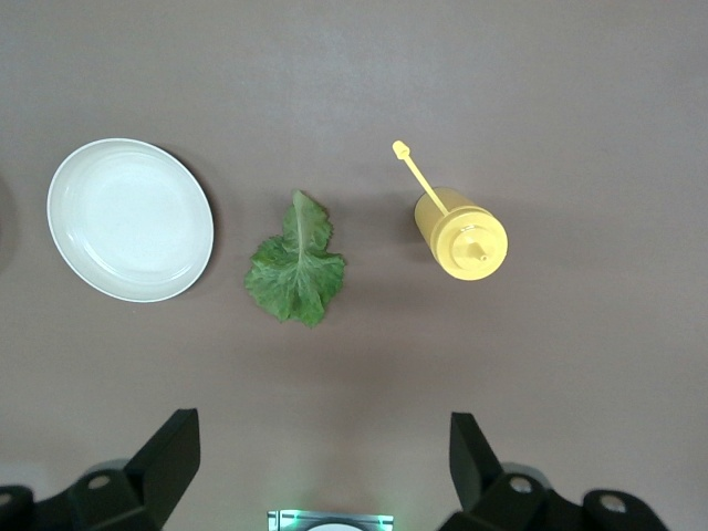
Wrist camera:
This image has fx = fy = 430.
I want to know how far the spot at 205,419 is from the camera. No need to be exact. That's 62 cm.
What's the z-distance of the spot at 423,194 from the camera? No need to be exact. It's about 52 cm away.
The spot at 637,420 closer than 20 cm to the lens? no
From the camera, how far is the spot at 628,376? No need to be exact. Maybe 59 cm.
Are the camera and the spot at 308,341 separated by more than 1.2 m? no
